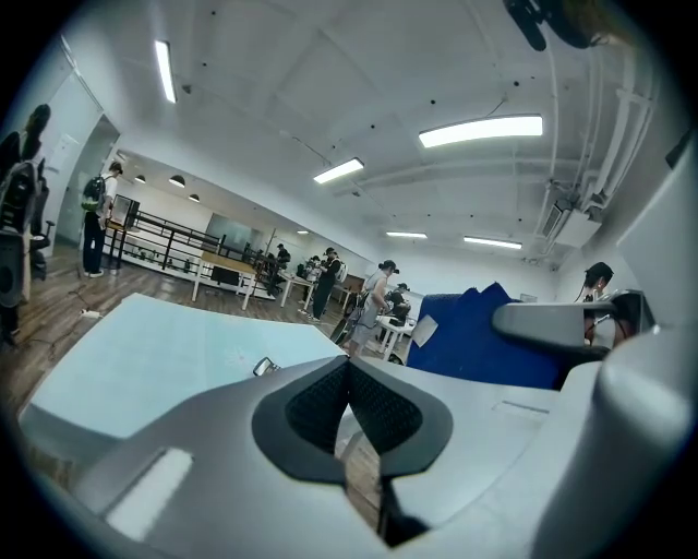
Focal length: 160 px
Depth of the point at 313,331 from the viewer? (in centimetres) 113.5 centimetres
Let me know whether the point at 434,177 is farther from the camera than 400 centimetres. No
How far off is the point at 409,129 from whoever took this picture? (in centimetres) 190.7 centimetres
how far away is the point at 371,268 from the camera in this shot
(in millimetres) 6342 millimetres
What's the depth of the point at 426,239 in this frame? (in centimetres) 483.0 centimetres
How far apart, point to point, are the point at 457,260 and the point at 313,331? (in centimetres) 475.9 centimetres
